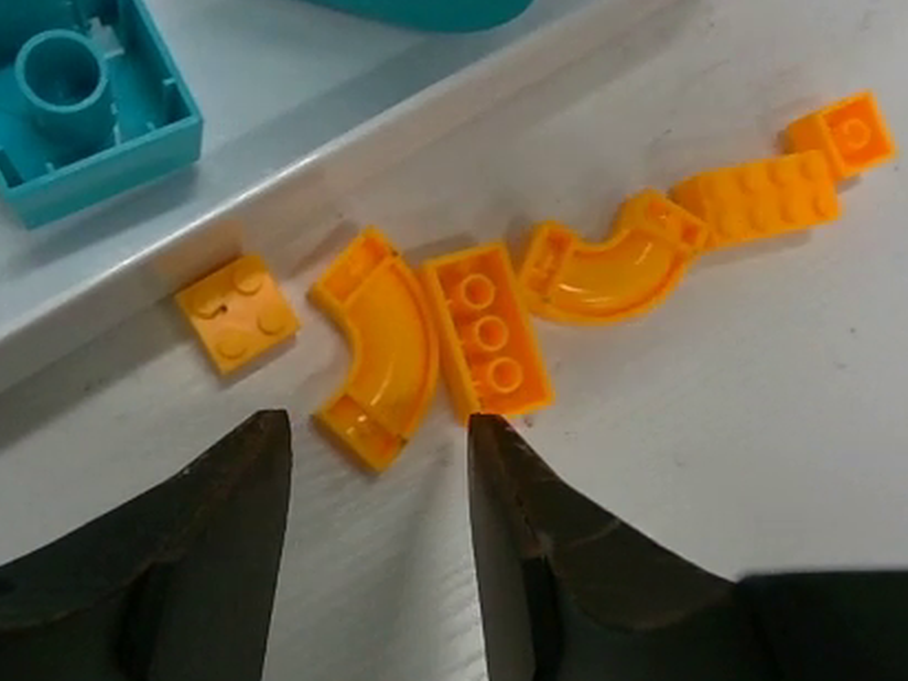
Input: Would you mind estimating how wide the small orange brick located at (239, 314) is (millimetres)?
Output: From the image, the width of the small orange brick located at (239, 314) is estimated at 16 millimetres.
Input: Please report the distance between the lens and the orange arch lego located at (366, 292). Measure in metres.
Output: The estimated depth of the orange arch lego located at (366, 292) from the camera is 0.157 metres.
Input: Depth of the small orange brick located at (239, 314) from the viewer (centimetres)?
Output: The range from the camera to the small orange brick located at (239, 314) is 14.8 centimetres.
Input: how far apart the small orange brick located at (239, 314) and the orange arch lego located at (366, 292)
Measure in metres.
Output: A straight line from the small orange brick located at (239, 314) to the orange arch lego located at (366, 292) would be 0.024 metres long.
